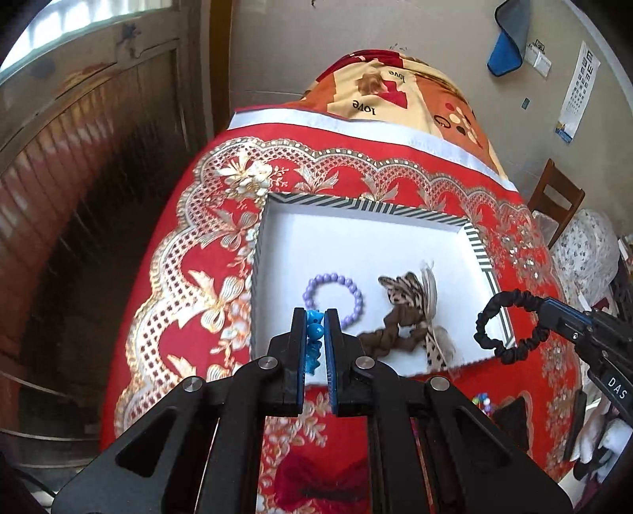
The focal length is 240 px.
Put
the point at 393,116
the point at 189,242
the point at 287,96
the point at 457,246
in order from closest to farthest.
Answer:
the point at 189,242 < the point at 457,246 < the point at 393,116 < the point at 287,96

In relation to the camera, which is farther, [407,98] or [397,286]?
[407,98]

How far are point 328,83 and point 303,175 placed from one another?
0.323m

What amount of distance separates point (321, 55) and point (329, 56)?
0.072 feet

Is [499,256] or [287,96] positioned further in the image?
[287,96]

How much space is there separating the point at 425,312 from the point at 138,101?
0.556 metres

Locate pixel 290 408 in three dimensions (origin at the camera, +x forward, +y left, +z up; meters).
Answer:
(0.066, 0.007, -0.047)

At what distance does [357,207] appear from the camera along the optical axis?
1.083 feet

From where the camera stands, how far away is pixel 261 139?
38.0 cm

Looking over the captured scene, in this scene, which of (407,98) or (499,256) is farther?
(407,98)

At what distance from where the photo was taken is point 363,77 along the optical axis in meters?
0.470

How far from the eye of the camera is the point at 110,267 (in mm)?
319

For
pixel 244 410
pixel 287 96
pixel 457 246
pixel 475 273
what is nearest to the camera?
pixel 244 410

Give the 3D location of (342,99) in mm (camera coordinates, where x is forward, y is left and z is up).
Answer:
(424, -59, 328)

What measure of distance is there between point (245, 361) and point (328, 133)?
38.9 centimetres

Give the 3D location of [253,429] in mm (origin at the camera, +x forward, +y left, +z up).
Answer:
(51, 16, -45)

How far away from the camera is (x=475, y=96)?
0.542 m

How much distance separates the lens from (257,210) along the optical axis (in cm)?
33.2

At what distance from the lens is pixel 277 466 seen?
164 millimetres

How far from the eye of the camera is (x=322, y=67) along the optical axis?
556 millimetres

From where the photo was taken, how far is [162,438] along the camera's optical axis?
4.6 cm

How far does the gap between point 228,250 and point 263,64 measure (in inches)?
24.72

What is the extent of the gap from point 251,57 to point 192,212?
0.574 m
